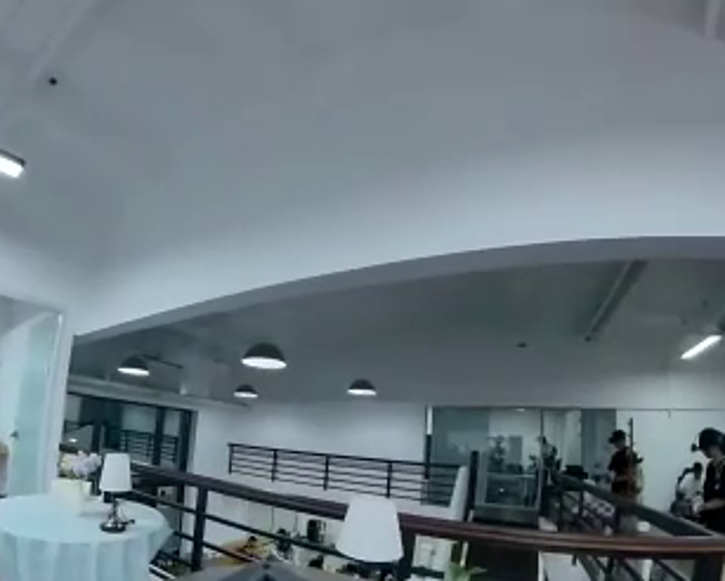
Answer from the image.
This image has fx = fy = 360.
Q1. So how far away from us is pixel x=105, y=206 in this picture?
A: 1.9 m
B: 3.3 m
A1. B: 3.3 m

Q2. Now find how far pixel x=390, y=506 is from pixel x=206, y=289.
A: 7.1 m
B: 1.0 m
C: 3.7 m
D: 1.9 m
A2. D: 1.9 m

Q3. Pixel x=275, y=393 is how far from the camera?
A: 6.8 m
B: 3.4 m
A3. A: 6.8 m

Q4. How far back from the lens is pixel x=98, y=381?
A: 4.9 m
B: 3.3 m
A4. A: 4.9 m

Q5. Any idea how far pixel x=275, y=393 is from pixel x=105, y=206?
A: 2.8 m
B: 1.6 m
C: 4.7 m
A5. C: 4.7 m

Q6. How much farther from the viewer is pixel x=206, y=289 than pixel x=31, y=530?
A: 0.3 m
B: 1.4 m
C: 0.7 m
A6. B: 1.4 m

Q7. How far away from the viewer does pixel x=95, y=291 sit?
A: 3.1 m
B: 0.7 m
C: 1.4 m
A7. A: 3.1 m

